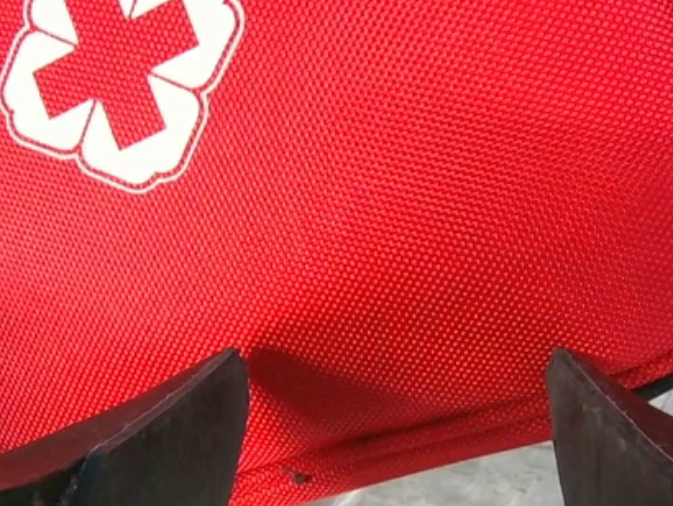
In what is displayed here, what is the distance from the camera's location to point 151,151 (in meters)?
0.166

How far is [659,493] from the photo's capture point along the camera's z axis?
0.243 feet

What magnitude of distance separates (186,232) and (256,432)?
0.053 meters

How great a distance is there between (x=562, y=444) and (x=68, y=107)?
0.470ft

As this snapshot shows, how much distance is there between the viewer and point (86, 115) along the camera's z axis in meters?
0.171

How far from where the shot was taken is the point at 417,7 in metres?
0.149

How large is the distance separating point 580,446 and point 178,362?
101mm

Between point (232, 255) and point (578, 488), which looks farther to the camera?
point (232, 255)

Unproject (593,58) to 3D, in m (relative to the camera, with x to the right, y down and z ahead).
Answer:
(0.058, -0.044, 0.141)

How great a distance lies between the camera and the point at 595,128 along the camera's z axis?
141mm

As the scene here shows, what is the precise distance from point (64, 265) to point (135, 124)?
4.1 cm

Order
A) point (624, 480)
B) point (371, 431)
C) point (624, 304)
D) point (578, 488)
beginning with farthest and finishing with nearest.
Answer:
1. point (371, 431)
2. point (624, 304)
3. point (578, 488)
4. point (624, 480)

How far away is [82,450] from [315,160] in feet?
0.283

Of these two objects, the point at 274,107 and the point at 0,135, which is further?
the point at 0,135

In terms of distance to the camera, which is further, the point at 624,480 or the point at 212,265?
the point at 212,265

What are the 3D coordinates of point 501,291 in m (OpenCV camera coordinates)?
(0.038, 0.009, 0.146)

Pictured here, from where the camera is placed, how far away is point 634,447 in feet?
0.276

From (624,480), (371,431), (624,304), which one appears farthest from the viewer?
(371,431)

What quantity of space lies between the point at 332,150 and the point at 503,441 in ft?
0.264

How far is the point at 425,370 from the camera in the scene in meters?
0.153

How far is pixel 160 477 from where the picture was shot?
103 millimetres

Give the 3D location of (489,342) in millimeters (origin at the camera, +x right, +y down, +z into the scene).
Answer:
(36, 21, 148)

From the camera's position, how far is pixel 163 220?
0.167 meters
